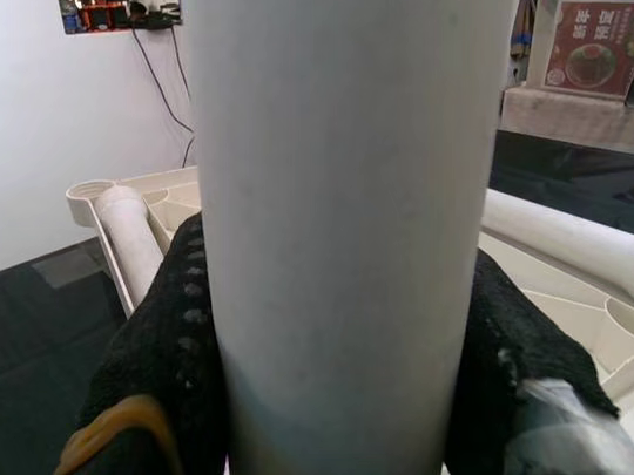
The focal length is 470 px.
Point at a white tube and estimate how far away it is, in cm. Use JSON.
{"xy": [346, 39], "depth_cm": 4.8}
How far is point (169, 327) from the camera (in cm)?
6.1
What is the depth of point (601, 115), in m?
0.83
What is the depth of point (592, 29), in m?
0.85
